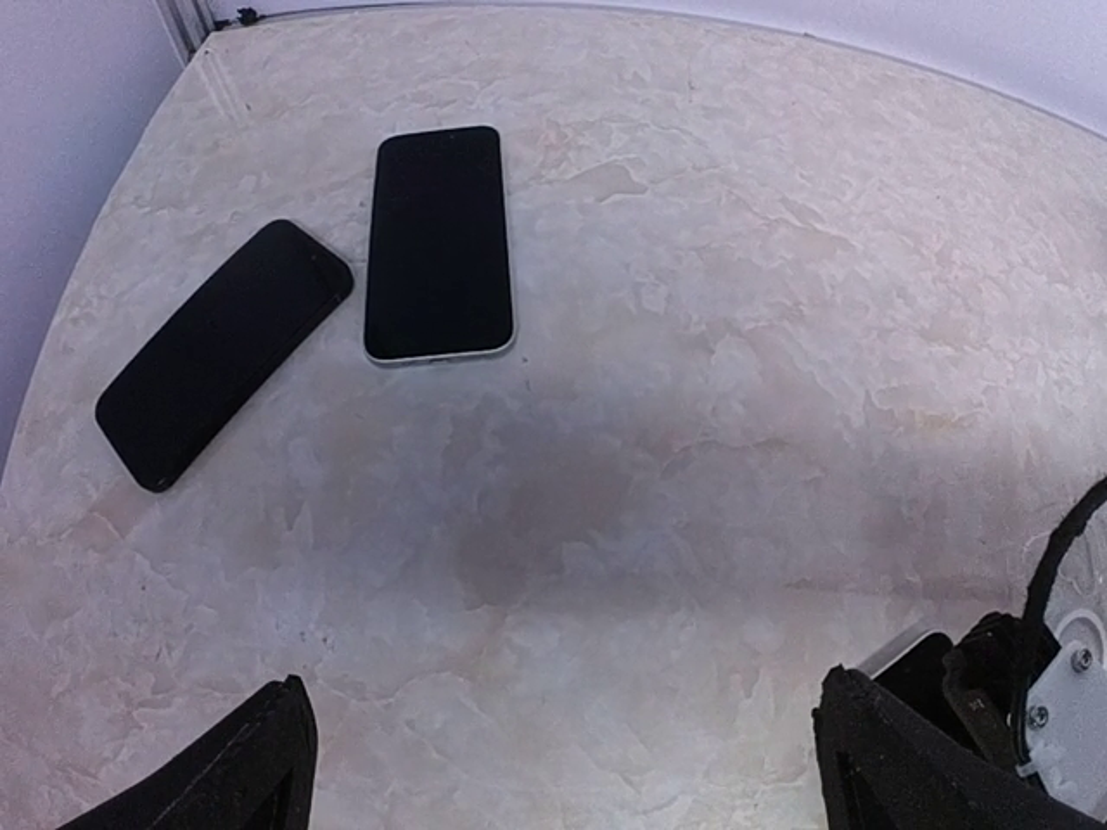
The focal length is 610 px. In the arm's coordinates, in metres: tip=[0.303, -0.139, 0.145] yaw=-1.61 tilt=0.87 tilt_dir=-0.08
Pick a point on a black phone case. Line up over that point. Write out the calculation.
Black phone case: at (156, 471)
Where the gripper would land: (545, 689)
Error right in the picture ≈ -0.181 m
Error up in the picture ≈ 0.085 m
Picture right, in the arm's axes = (cos(yaw), sin(yaw)) = (cos(-1.61), sin(-1.61)) = (-0.039, -0.999)
Picture up, in the arm's axes = (-sin(yaw), cos(yaw)) = (0.999, -0.039)
Move = error right × picture right + error up × picture up = -0.181 × (-0.039, -0.999) + 0.085 × (0.999, -0.039) = (0.092, 0.178) m
Target = tip + move = (0.303, -0.139) + (0.092, 0.178) = (0.395, 0.039) m
Length of the move = √(0.092² + 0.178²) = 0.200 m
Already lined up (within 0.02 m)? 0.200 ≥ 0.02, so no
